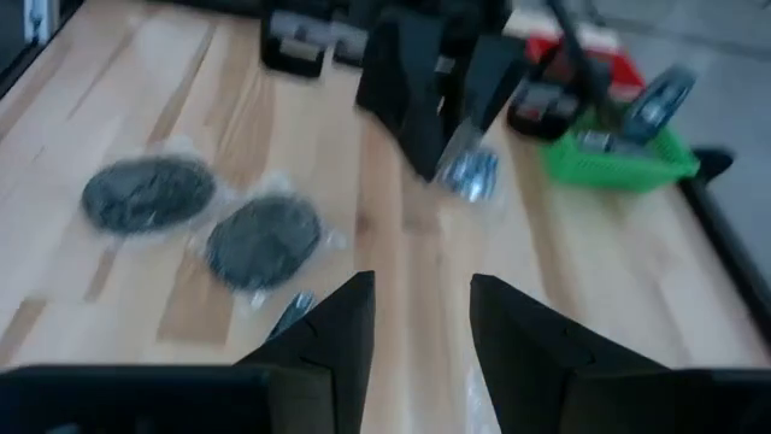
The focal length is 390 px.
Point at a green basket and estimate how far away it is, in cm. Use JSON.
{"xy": [595, 169], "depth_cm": 41.8}
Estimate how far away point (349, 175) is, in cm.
38.4
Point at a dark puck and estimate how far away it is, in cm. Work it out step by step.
Position in the image: (263, 241)
Edges: (218, 277), (312, 208)
Size in pixels = √((312 − 218)² + (277 − 208)²) = 117 px
Physical size ≈ 9.1 cm
Depth = focal length × physical size / size in pixels = 390 × 9.1 / 117 = 30.3 cm
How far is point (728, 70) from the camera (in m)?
2.861
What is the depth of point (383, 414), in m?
0.270
